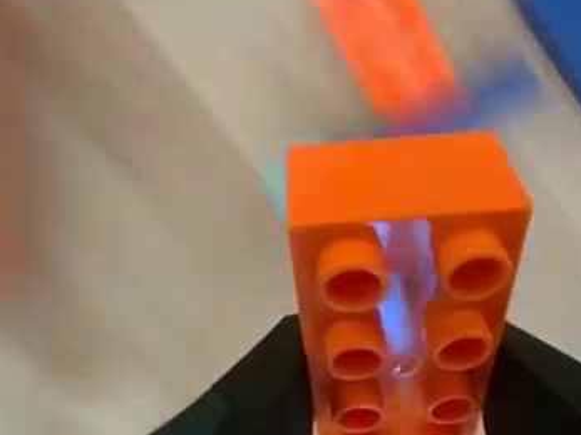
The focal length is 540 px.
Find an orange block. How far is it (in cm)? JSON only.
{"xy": [411, 204], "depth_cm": 7.0}
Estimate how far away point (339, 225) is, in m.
0.068
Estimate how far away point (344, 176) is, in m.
0.075
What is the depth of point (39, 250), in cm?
24.1
